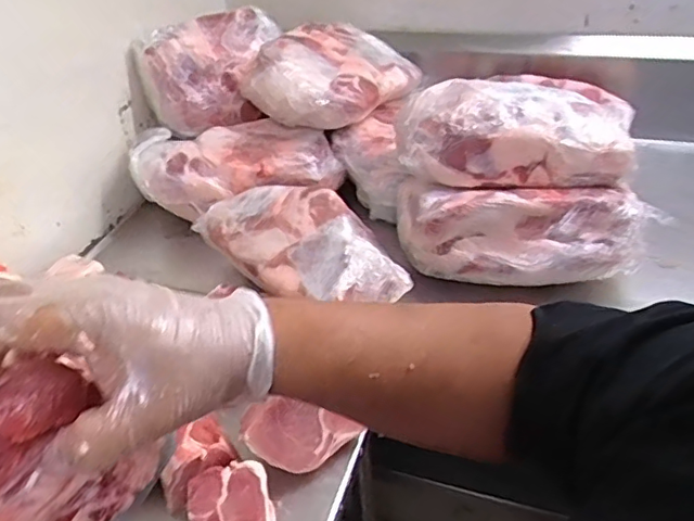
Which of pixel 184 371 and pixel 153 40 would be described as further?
pixel 153 40

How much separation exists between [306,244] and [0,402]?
63.3cm

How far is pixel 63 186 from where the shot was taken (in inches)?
42.27

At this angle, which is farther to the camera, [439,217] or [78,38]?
[78,38]

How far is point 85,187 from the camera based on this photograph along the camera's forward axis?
111.8cm

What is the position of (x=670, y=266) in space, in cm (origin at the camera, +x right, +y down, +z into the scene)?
(55.1, 1.0, 104.4)

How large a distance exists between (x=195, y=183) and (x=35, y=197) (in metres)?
0.262

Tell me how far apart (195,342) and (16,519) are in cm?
11.6

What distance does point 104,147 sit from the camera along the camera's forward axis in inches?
45.08

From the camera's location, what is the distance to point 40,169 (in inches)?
40.45

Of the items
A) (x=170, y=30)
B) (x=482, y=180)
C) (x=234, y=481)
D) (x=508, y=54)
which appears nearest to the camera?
(x=234, y=481)

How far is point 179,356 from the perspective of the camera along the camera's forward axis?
0.989ft

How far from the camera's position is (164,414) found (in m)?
0.291

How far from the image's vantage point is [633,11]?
1311mm

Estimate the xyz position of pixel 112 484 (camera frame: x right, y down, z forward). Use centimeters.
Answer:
(-12.8, 12.2, 33.5)

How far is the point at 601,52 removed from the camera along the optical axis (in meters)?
1.330

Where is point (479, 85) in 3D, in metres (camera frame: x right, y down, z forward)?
(0.206, -0.272, 0.952)

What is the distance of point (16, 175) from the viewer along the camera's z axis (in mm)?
988

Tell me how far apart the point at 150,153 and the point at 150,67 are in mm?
168

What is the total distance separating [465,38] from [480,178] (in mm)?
653

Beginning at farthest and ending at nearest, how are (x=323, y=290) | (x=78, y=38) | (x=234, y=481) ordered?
(x=78, y=38) → (x=323, y=290) → (x=234, y=481)

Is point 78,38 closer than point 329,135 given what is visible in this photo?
Yes

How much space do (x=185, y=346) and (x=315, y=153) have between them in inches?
35.08
